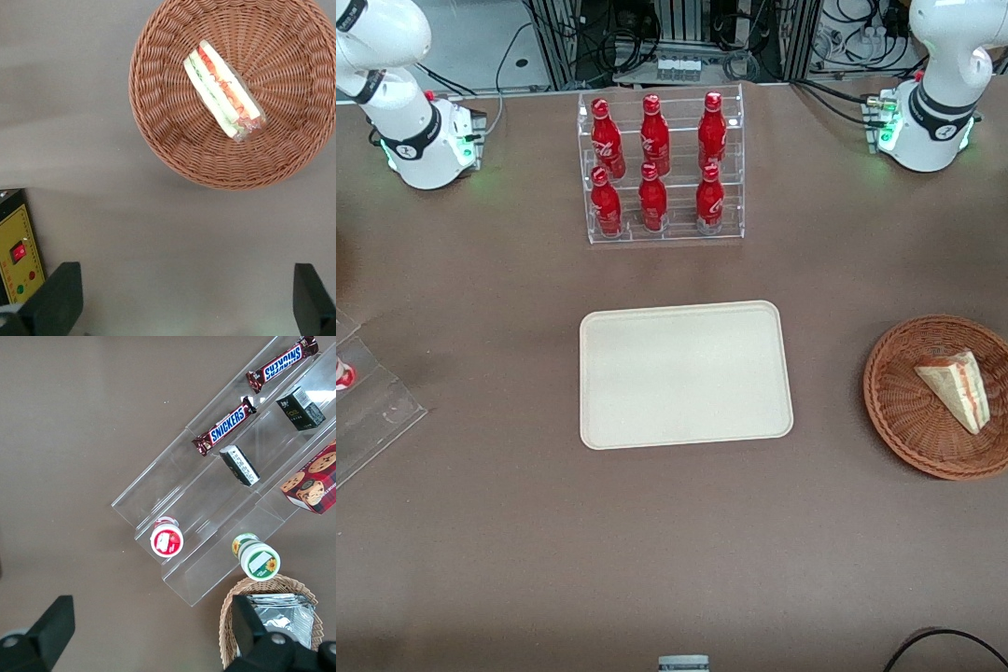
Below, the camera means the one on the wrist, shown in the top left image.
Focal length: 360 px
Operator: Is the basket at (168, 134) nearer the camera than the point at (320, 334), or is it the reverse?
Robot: The point at (320, 334).
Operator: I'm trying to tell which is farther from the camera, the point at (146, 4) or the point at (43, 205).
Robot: The point at (43, 205).
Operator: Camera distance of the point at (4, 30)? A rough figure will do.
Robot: 56 centimetres.
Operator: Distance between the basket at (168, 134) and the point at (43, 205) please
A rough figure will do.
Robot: 26 centimetres.
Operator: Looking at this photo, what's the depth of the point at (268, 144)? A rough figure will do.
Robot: 53 centimetres.
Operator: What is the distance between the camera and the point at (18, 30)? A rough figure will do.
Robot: 55 centimetres.
